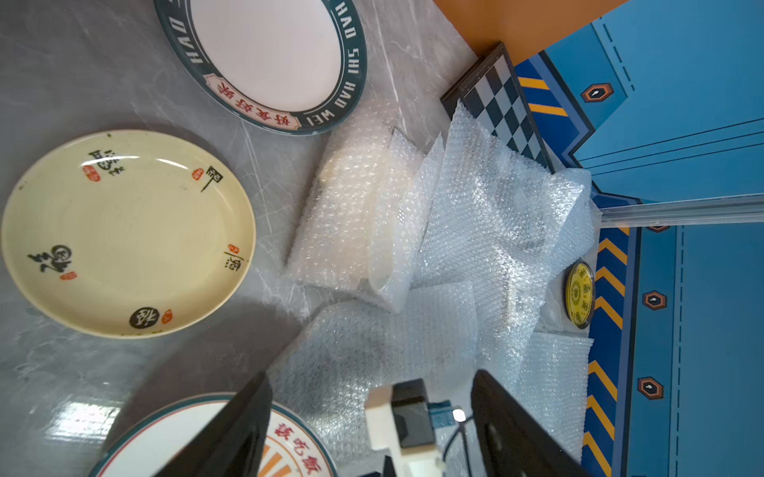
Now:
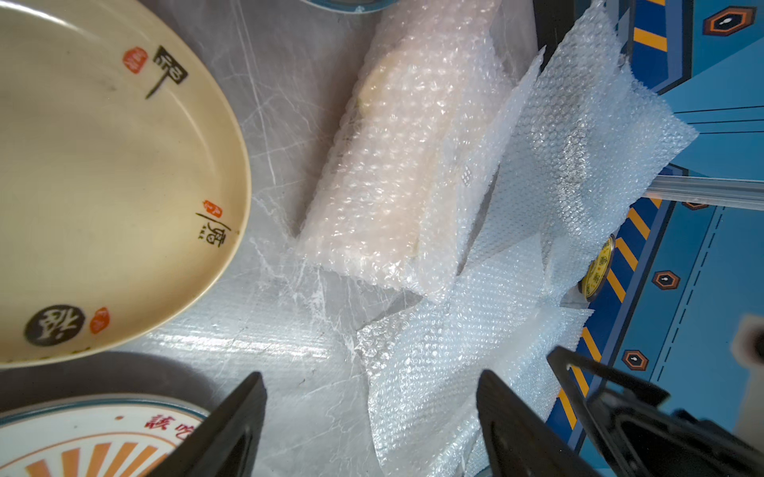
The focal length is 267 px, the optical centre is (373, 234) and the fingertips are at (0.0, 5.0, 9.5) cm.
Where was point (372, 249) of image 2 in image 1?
[333, 264]
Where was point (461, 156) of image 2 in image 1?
[394, 204]
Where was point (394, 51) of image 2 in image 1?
[337, 150]
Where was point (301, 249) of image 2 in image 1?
[288, 271]
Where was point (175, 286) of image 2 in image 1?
[210, 295]
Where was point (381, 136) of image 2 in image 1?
[334, 196]
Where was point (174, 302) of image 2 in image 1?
[208, 305]
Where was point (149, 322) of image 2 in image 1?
[194, 317]
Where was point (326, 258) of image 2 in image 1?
[303, 274]
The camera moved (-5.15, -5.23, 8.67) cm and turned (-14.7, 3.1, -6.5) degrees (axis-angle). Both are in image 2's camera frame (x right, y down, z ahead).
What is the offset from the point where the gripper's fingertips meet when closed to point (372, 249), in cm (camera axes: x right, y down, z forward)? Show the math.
In image 1: (333, 264)
Lens distortion: small
With the camera's turn undone = (333, 264) rotated by (14.7, -3.1, 6.5) degrees = (318, 190)
Disparity in y = 190 − 249 = -59 px
Pixels from centre = 190 − 234 = -44 px
Depth = (focal length × move down − pixels from centre × move ahead) ÷ disparity = (267 × (-5.23) − (-44) × 8.67) ÷ (-59) = (-1396.41 − (-381.48)) ÷ (-59) = -1014.93 ÷ (-59) = 17.2 cm
Right of the camera = (x − centre x) × depth ÷ focal length = (372 − 373) × 17.2 ÷ 267 = -0.1 cm
Down from the camera = (y − centre y) × depth ÷ focal length = (249 − 234) × 17.2 ÷ 267 = 1.0 cm
Offset = (right, down, depth) − fingertips = (-0.1, 1.0, 17.2) − (0.0, 5.0, 9.5) = (-0.1, -4.0, 7.7) cm
Between the fingers? no
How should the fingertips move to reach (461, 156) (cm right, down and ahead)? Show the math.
In image 1: (394, 204)
Lens distortion: small
With the camera's turn undone = (394, 204) rotated by (14.7, -3.1, 6.5) degrees = (388, 133)
Disparity in x = 388 − 461 = -73 px
Pixels from centre = 388 − 373 = 15 px
Depth = (focal length × move right − pixels from centre × move ahead) ÷ disparity = (267 × (-5.15) − 15 × 8.67) ÷ (-73) = (-1375.05 − 130.05) ÷ (-73) = -1505.1 ÷ (-73) = 20.6 cm
Right of the camera ≈ 6.8 cm
Down from the camera ≈ -5.7 cm
Offset = (right, down, depth) − fingertips = (6.8, -5.7, 20.6) − (0.0, 5.0, 9.5) = (6.8, -10.7, 11.1) cm
Between the fingers? no
